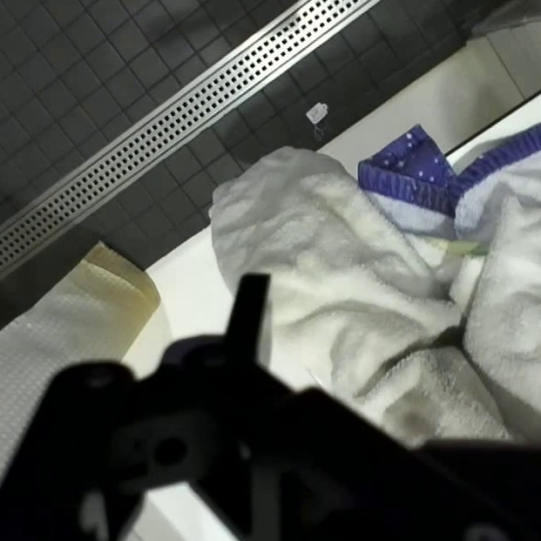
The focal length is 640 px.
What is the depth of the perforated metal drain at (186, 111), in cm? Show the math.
Physical span ≈ 6.9 cm
Edge pixels: (174, 95), (200, 129)
Span in the image = sqrt((200 - 174)^2 + (129 - 95)^2) = 43 px
Depth = focal length * physical span / span in the image = 640 * 6.9 / 43 = 102.7 cm
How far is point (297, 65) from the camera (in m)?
1.04
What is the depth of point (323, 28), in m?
1.02
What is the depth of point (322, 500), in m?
0.08
